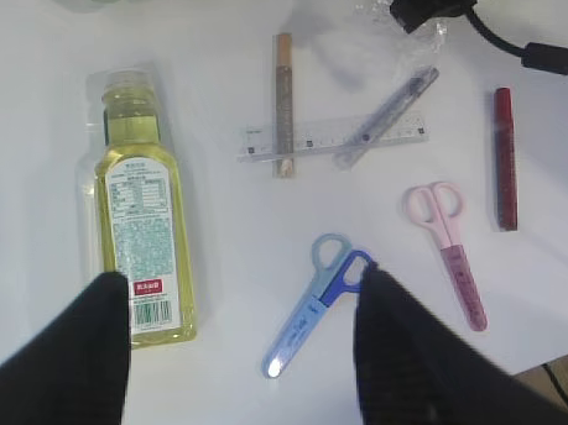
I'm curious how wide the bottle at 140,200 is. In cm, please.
About 5.6 centimeters, judging by the image.
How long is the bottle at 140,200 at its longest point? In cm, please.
Somewhere around 19.9 centimeters.
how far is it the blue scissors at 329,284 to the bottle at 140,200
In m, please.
Best guess: 0.167 meters.
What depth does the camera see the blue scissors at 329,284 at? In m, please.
Close to 0.476 meters.
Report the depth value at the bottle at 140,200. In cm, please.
Somewhere near 41.5 centimeters.
